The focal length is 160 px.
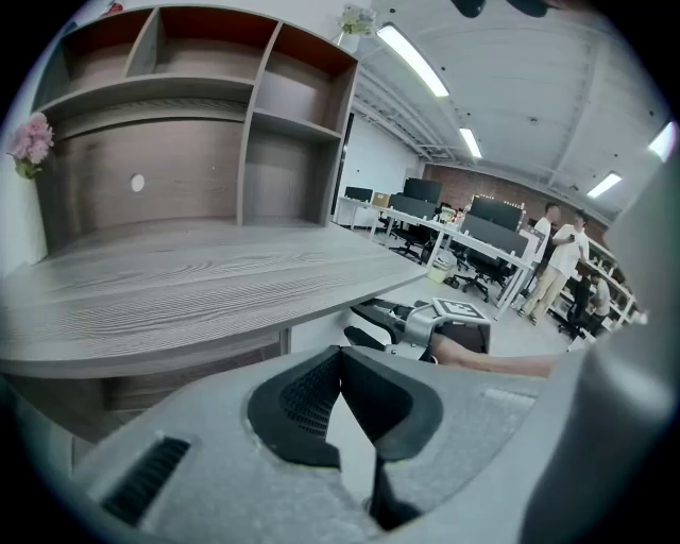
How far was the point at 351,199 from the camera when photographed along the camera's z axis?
3.275 m

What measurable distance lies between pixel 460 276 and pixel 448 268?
51.6cm

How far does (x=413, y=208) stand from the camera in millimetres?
2239

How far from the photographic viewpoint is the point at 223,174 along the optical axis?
363 mm

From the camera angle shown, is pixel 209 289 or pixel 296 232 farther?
pixel 296 232

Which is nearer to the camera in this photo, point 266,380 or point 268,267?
point 266,380

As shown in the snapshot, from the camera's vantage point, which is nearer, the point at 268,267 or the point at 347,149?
the point at 268,267

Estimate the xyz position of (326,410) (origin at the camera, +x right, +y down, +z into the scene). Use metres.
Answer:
(-0.009, 0.095, 0.087)

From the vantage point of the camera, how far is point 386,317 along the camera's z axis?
19.9 cm

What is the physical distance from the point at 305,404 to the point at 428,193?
267.6 centimetres

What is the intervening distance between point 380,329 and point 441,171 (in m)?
5.502

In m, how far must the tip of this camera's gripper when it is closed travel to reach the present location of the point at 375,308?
0.114

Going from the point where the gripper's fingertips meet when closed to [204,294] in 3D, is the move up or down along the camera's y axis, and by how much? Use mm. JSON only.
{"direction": "up", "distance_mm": 27}

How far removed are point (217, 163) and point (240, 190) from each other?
162 millimetres

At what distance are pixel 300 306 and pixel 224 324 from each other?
0.071 m

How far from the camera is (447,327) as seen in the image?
0.155 metres

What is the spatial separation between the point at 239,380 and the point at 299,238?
31.5cm

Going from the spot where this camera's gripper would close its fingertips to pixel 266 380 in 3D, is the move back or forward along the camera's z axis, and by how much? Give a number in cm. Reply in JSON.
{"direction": "back", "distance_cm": 4.6}

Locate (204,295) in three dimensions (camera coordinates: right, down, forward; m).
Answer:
(-0.136, 0.027, 0.133)

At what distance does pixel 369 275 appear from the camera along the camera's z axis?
0.248m

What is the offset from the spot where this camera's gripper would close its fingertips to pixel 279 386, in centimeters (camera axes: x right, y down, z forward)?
(-3.5, 0.0, -4.9)

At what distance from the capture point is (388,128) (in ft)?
10.119

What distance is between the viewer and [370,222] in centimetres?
432.4

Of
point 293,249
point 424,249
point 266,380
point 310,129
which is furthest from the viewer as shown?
point 424,249

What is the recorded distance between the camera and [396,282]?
0.812 ft

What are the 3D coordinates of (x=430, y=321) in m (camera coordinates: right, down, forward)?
(0.094, 0.054, 0.148)

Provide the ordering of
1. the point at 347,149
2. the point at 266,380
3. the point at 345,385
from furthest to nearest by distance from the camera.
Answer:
the point at 347,149, the point at 345,385, the point at 266,380
